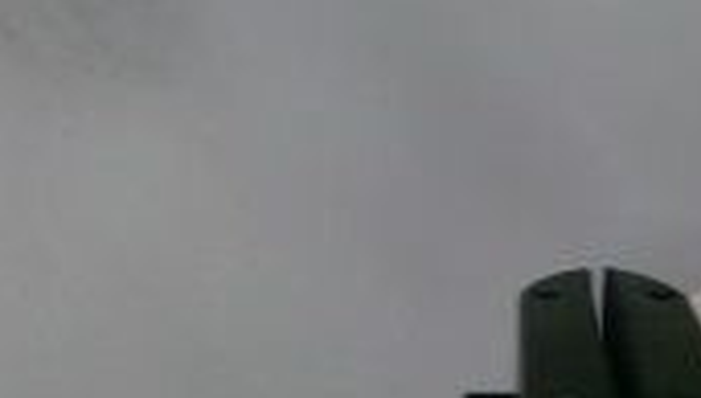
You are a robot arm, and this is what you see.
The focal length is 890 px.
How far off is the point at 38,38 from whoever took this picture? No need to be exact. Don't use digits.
two hundred twenty-six millimetres

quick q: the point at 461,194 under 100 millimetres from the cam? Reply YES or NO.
NO

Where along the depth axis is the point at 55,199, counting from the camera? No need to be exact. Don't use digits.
two hundred thirteen millimetres

